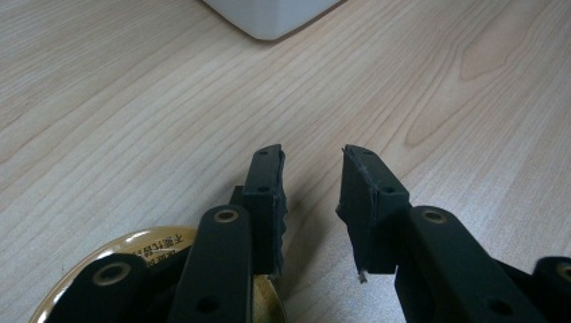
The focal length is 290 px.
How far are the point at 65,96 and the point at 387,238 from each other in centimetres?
14.9

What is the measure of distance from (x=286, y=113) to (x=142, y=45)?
0.084 metres

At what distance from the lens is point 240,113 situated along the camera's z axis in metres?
0.137

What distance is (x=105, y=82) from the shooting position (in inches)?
5.45

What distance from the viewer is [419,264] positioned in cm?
6.2

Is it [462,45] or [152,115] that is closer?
[152,115]

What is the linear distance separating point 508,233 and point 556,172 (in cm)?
4.5

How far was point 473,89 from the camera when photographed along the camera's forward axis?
0.155 meters

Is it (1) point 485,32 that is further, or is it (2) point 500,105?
(1) point 485,32

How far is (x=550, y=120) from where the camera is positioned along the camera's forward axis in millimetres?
150

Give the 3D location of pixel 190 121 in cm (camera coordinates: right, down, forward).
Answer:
(-4.3, -1.8, 13.3)

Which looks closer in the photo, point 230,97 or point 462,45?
point 230,97

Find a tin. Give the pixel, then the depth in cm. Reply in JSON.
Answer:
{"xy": [144, 248], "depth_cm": 8.2}

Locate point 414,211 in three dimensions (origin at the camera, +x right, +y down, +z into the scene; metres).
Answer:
(0.031, 0.012, 0.071)

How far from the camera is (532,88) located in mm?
159

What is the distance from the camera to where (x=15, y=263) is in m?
0.103

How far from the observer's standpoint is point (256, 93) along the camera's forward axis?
0.468 ft

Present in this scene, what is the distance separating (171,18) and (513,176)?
0.191 m
